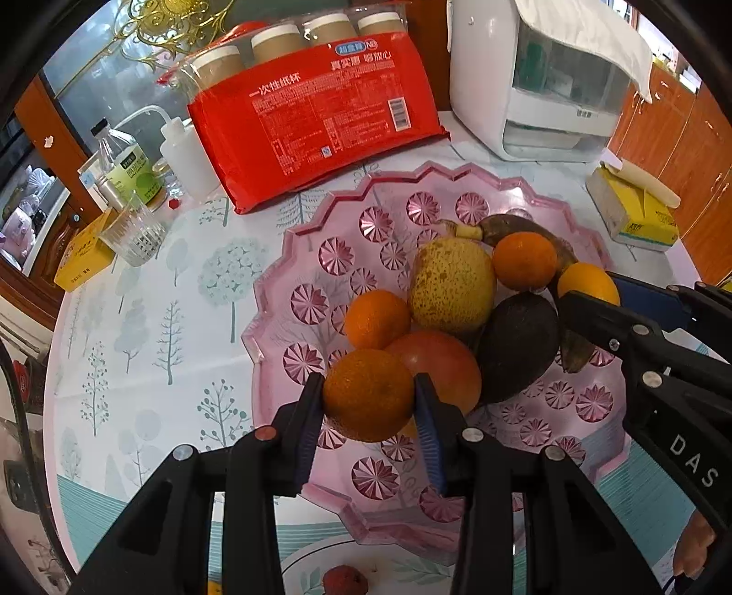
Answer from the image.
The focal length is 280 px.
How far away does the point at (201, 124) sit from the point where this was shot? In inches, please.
~8.2 inches.

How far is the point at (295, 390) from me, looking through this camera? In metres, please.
~0.162 metres.

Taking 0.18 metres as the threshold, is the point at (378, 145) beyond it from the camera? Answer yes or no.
Yes.

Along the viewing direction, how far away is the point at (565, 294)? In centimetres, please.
~10.3 centimetres.

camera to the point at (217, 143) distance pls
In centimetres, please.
~22.7 centimetres.

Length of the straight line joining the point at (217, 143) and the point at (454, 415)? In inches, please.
~12.3 inches.

